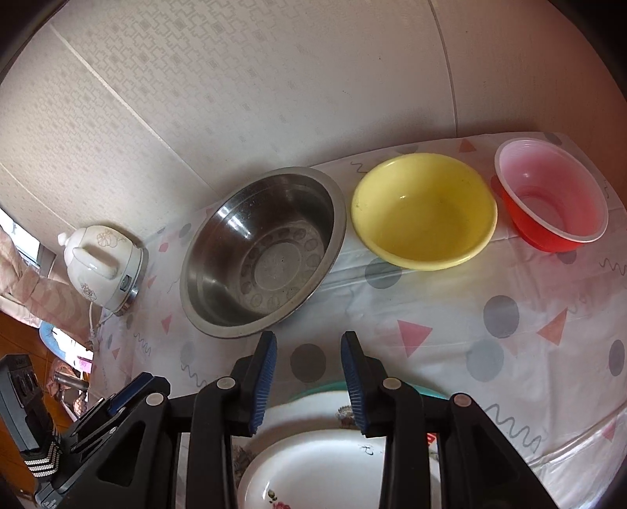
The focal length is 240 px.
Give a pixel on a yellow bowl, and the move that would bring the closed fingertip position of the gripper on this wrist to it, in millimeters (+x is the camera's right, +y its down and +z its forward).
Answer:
[423,212], offset (103, -92, 66)

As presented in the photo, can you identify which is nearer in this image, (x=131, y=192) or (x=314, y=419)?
(x=314, y=419)

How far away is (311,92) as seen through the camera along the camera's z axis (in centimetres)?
22.9

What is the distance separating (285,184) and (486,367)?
0.236 meters

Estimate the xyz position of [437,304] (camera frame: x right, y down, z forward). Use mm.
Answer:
(96, 23, 160)

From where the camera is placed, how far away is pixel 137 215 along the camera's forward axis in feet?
1.260

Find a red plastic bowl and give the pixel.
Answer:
(553, 196)

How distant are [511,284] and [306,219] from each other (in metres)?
0.200

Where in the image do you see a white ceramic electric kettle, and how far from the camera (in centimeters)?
(104, 270), 27.7 centimeters

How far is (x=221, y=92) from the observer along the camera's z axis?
219 mm

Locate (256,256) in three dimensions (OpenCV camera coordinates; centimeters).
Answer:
(-5.7, -1.9, 26.2)

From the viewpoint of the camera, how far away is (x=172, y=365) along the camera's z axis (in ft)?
0.812

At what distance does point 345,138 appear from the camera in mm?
288

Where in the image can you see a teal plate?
(314, 390)

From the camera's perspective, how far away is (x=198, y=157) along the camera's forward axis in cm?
30.0

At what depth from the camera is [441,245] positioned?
177 mm

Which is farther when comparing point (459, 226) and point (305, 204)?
point (305, 204)

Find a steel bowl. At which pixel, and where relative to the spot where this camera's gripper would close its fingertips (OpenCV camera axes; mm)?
[267, 255], offset (-46, -57, 127)

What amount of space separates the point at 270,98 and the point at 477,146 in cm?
25.5

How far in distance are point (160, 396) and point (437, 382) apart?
0.160 metres

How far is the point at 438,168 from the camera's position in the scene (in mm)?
173

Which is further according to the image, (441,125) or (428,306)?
(441,125)
